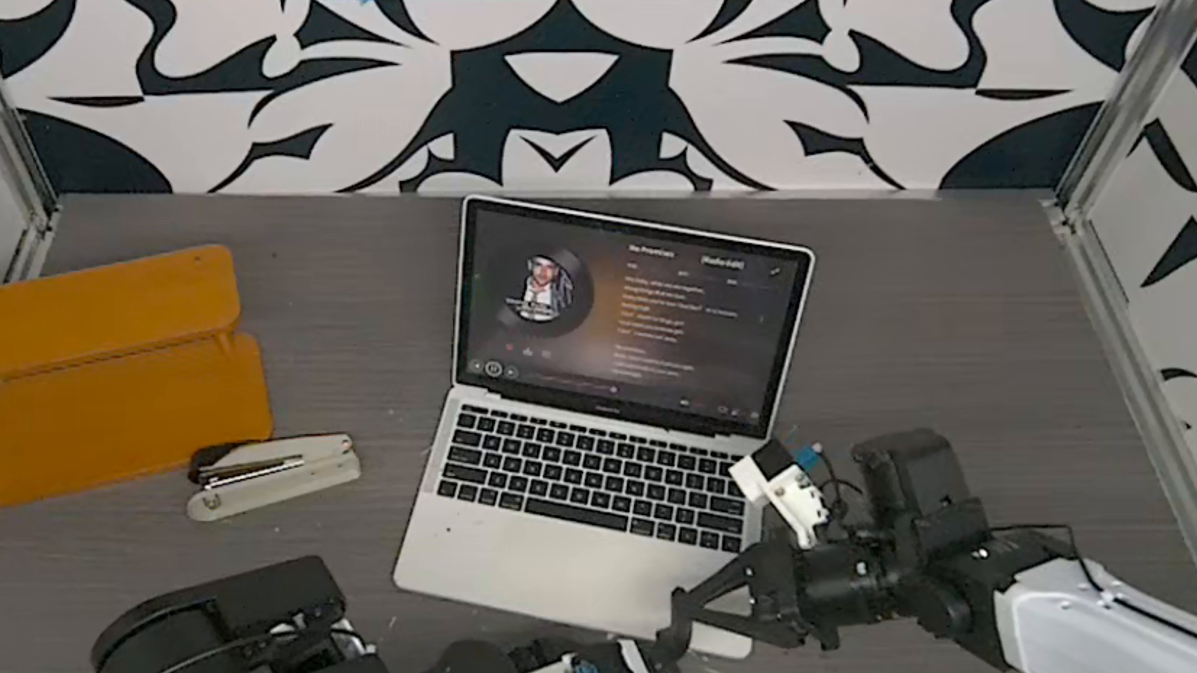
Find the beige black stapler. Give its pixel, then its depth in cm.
(230, 476), 97.8 cm
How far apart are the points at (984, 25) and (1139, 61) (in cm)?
16.6
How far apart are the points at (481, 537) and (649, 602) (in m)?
0.15
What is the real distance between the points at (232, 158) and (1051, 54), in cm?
87.0
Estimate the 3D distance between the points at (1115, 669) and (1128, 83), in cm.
77.9
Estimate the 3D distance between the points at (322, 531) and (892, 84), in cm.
74.1
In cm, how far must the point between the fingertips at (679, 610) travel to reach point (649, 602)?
10.5
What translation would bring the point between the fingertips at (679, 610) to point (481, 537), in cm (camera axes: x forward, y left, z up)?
14.4, 15.0, 2.3
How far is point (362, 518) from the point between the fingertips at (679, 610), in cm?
30.6
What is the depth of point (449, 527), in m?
0.96
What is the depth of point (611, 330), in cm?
98.7
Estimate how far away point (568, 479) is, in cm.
99.5
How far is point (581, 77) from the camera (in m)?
1.14
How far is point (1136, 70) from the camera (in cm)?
111.2
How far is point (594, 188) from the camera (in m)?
1.24
